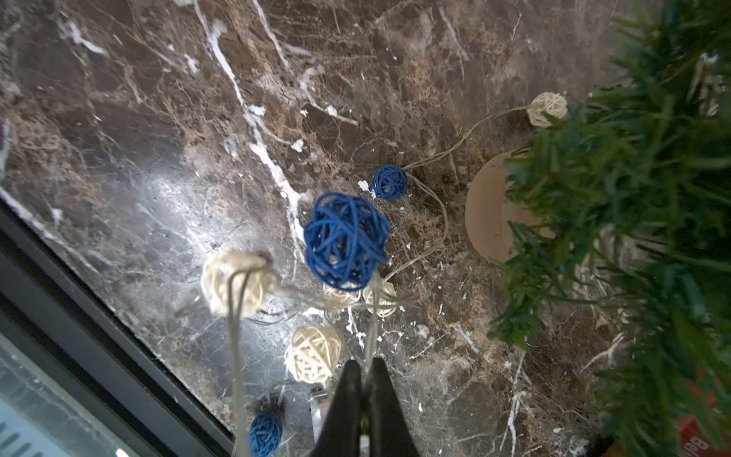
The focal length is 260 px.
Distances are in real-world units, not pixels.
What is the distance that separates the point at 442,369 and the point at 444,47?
0.287 meters

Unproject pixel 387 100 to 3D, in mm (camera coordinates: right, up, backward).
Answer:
(21, 103, -222)

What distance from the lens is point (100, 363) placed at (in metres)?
0.201

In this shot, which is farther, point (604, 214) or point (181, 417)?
point (181, 417)

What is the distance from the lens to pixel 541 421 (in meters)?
0.293

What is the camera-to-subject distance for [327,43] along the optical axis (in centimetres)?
20.8

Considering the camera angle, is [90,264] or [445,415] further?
[445,415]

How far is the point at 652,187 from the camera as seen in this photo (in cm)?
9.0

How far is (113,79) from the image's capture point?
184 mm

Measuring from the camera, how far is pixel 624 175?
3.49 inches

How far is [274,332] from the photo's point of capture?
225mm

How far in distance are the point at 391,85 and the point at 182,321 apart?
0.256m

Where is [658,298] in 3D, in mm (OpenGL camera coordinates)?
(112, -25, -97)

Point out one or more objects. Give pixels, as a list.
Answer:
- blurred cream ball [237,281]

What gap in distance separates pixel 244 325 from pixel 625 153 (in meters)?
0.255

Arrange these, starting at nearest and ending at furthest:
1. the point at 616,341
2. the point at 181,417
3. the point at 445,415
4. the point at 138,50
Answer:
the point at 138,50, the point at 181,417, the point at 445,415, the point at 616,341

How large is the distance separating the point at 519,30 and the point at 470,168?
127 mm

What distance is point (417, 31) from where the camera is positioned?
221 millimetres
